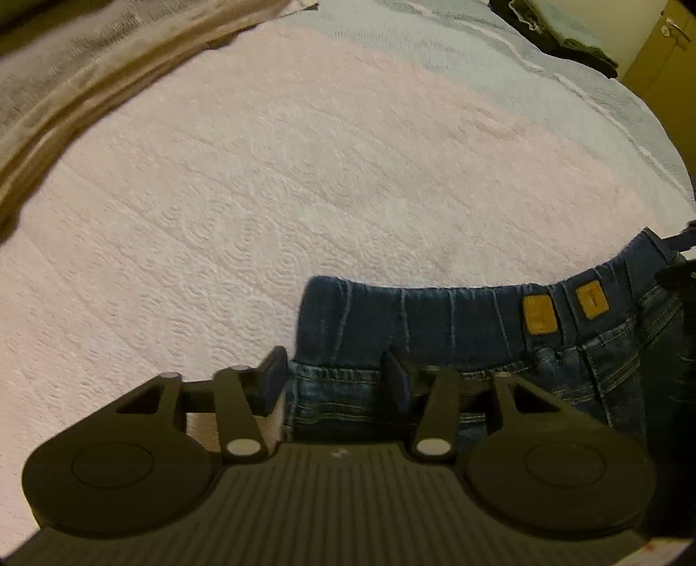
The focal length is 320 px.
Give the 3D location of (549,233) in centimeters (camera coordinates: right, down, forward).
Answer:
(15.4, -4.4, 21.1)

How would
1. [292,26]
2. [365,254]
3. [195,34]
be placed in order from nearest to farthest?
[365,254] < [195,34] < [292,26]

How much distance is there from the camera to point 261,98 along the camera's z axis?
228 mm

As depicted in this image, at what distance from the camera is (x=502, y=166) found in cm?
23.4

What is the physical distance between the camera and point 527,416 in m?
0.069

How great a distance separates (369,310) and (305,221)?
0.066 meters

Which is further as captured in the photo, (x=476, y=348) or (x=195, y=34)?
(x=195, y=34)

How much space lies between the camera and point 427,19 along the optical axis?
38.3cm

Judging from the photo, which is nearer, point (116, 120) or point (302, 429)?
point (302, 429)

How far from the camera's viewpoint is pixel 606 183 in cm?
26.7

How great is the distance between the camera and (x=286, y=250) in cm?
17.3

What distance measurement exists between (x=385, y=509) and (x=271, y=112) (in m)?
0.257

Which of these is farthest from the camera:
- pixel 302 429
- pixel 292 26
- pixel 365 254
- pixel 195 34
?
pixel 292 26

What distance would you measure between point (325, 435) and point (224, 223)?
127 mm

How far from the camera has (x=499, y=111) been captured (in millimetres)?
277

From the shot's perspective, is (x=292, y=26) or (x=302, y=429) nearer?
(x=302, y=429)

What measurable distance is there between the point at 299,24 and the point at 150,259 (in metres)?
0.354

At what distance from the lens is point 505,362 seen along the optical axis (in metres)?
0.155

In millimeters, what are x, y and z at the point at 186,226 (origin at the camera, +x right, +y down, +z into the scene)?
(-95, -38, 170)

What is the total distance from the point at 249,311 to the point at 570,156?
0.350 metres

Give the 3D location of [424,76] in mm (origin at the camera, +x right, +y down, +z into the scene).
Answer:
(81, -226, 281)

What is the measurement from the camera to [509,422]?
0.067 meters

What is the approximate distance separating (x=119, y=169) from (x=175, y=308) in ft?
0.422
